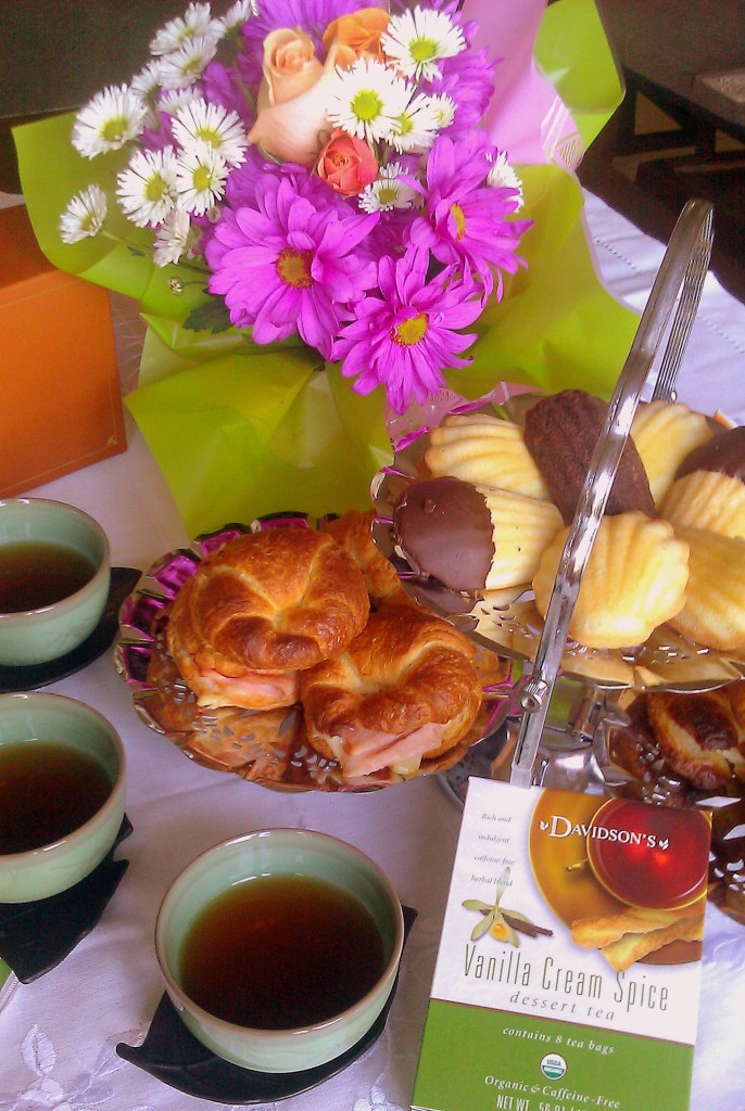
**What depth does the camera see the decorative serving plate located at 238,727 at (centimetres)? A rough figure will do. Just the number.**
71

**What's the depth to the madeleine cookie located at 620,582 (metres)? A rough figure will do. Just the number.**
0.59

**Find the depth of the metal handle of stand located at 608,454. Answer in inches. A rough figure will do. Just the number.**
22

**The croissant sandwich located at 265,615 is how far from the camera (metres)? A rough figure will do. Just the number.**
0.70

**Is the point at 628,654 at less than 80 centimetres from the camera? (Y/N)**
Y

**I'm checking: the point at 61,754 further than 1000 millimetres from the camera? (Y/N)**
N

